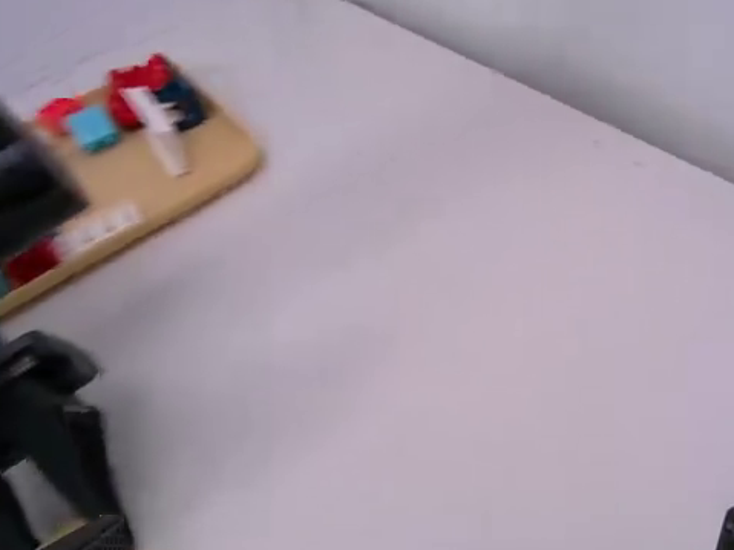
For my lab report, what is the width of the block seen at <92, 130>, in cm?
3.6 cm
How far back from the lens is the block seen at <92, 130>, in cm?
53.0 cm
